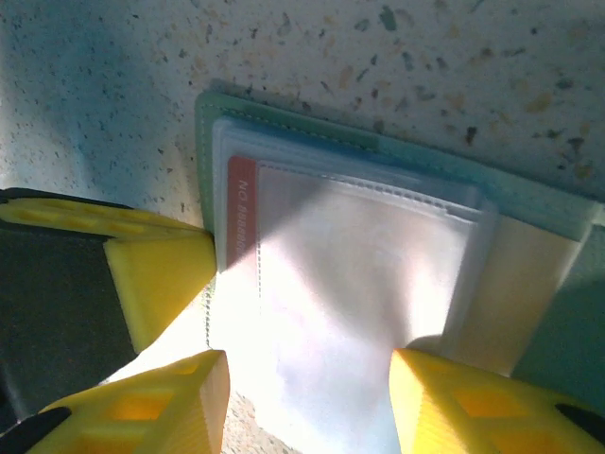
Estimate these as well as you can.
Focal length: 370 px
Assuming x increases rightward, does the grey-green card holder at (529, 200) have a larger x-coordinate than the image's centre pixel? yes
If this photo were mirrored left to right, would the part of the grey-green card holder at (529, 200) end up on the right half? no
